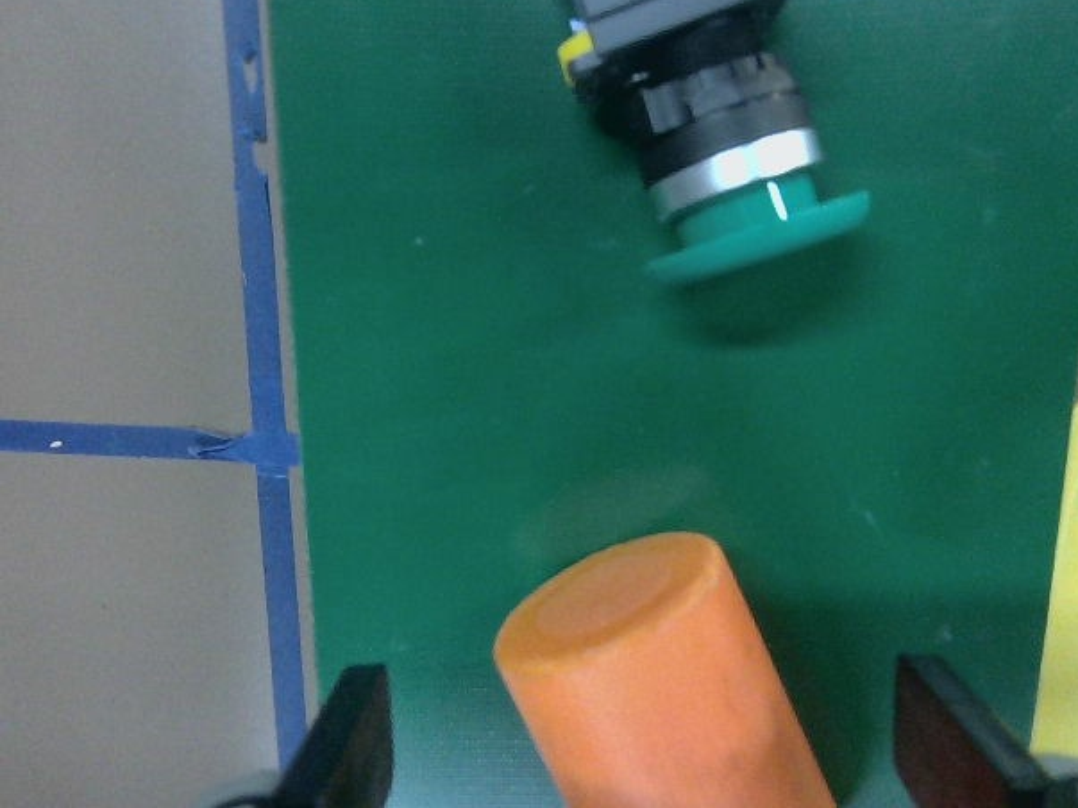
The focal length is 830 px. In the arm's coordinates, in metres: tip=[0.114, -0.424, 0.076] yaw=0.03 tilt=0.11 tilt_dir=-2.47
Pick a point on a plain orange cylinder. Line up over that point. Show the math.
Plain orange cylinder: at (655, 665)
Spot straight below the gripper: (638, 684)
Offset right in the image ~ 0.004 m
Offset up in the image ~ 0.018 m
Image right, in the arm's axes = (cos(yaw), sin(yaw)) = (cos(0.03), sin(0.03)) = (1.000, 0.030)
Image up, in the arm's axes = (-sin(yaw), cos(yaw)) = (-0.030, 1.000)
Move = offset right * image right + offset up * image up = 0.004 * (1.000, 0.030) + 0.018 * (-0.030, 1.000) = (0.003, 0.018) m
Target = tip + move = (0.114, -0.424) + (0.003, 0.018) = (0.117, -0.406) m
Distance to move = sqrt(0.003**2 + 0.018**2) = 0.018 m
Already lined up (within 0.02 m)? 0.018 < 0.02, so yes
